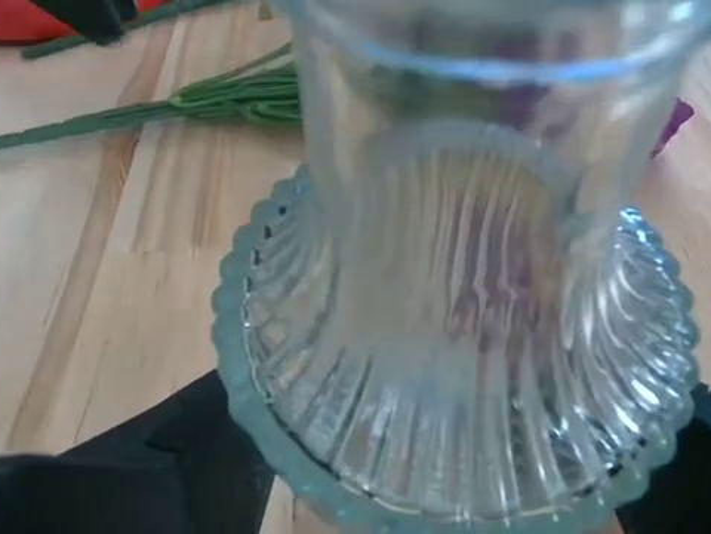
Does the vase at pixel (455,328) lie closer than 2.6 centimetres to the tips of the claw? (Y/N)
N

